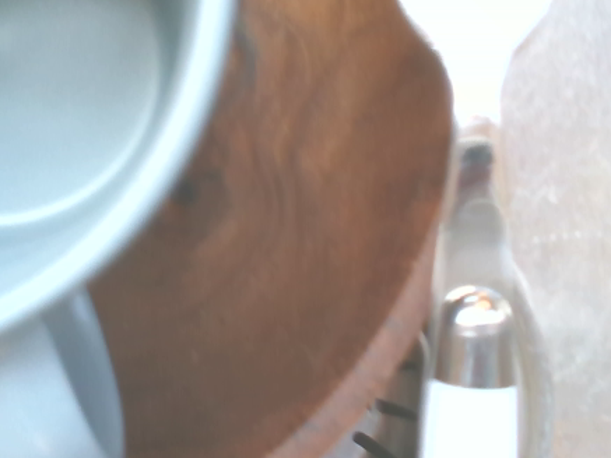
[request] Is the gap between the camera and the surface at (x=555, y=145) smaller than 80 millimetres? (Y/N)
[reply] N.
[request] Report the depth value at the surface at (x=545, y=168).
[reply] 176 millimetres.
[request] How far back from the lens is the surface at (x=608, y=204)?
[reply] 177 millimetres.
